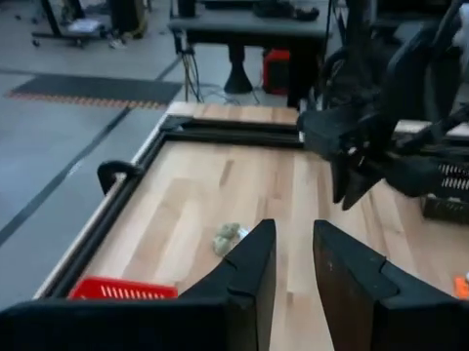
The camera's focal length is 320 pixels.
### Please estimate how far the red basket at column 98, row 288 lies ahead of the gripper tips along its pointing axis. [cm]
19.0 centimetres

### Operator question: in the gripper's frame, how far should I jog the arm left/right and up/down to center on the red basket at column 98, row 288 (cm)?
Left by 19.9 centimetres and down by 17.9 centimetres

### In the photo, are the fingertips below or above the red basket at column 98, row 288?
Above

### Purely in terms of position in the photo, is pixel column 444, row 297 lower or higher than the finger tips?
Lower

